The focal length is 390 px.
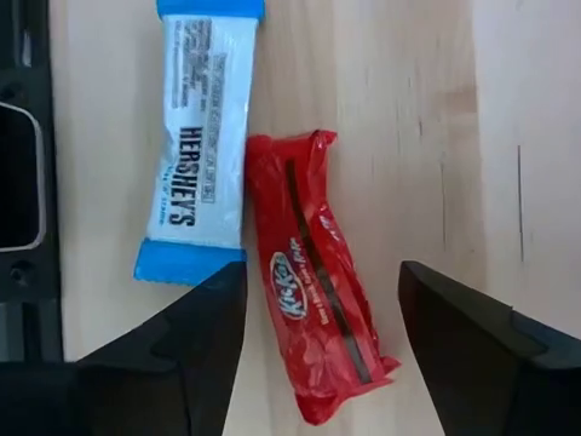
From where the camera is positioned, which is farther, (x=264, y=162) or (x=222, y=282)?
(x=264, y=162)

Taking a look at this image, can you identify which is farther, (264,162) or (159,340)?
(264,162)

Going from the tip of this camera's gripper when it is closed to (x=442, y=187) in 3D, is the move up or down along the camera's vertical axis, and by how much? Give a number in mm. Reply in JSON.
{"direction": "up", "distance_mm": 27}

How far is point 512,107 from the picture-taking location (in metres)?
0.120

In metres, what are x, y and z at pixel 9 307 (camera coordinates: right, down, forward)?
(-0.095, 0.030, 0.133)

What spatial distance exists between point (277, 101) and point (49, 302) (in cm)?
10.2

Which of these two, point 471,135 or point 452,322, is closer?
point 452,322

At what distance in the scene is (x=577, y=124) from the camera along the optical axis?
0.389 ft

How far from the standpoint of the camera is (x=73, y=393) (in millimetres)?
33

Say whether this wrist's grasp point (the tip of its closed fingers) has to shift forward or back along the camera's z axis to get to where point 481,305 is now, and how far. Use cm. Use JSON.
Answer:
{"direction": "back", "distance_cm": 3.1}

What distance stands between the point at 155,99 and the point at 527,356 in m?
0.124

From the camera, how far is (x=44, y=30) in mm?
135

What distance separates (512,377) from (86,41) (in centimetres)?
15.3

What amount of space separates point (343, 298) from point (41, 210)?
0.313 feet

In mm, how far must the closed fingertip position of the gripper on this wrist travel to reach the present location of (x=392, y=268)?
25

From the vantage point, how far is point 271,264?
115 millimetres

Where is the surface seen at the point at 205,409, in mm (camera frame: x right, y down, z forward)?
(-15, 33, 68)

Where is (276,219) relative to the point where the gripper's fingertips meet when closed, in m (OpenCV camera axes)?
(-0.016, -0.017, 0.005)

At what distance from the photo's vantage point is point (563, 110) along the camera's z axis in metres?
0.119

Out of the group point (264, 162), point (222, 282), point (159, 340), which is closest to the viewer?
point (159, 340)

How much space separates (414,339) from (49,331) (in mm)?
119

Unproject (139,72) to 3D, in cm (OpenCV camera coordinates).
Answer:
(-5.0, -4.9, 13.1)

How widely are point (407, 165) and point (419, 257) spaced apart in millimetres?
29

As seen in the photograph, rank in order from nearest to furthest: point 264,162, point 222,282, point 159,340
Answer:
point 159,340
point 222,282
point 264,162

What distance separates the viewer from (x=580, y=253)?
119mm

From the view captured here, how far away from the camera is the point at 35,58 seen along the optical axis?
5.28 inches

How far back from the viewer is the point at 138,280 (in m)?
0.120
